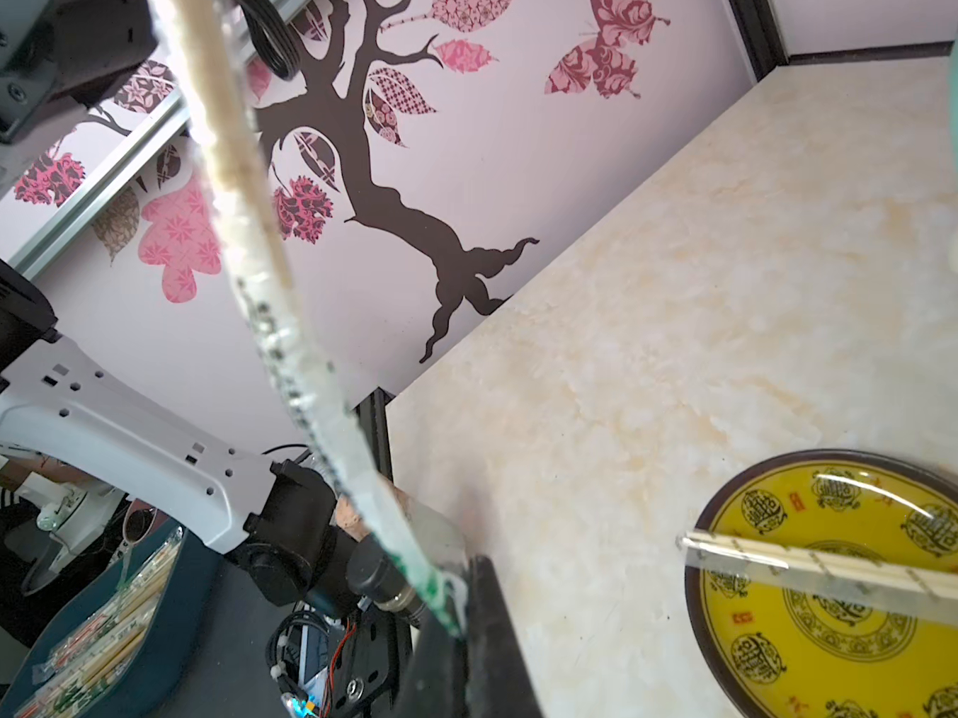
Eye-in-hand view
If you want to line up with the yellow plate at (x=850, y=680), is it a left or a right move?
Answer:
right
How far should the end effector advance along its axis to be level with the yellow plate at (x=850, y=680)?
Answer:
approx. 7 cm
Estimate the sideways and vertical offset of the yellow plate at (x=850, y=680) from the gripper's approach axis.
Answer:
18 cm right, 16 cm down
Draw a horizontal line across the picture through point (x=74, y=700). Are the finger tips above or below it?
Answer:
above
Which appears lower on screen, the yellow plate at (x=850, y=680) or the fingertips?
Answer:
the yellow plate at (x=850, y=680)
